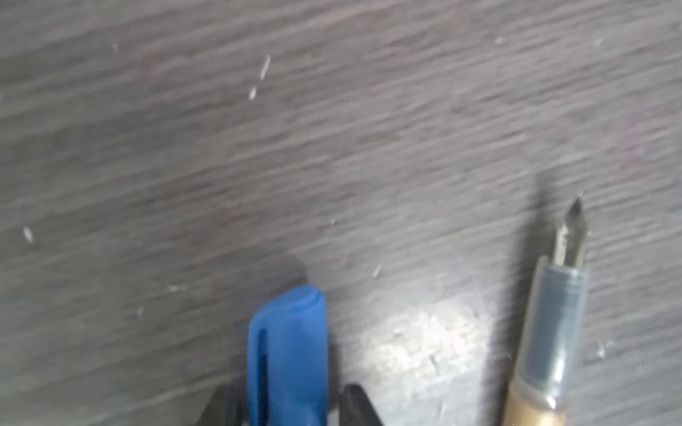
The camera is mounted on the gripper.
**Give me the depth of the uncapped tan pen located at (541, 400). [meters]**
roughly 0.107 meters

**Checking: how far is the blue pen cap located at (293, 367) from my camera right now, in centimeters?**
roughly 9.0 centimeters

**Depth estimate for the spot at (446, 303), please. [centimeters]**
roughly 10.6 centimeters

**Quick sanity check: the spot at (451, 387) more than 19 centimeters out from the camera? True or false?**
false

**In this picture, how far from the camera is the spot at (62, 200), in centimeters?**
roughly 8.2 centimeters

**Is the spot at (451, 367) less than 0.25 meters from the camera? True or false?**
true

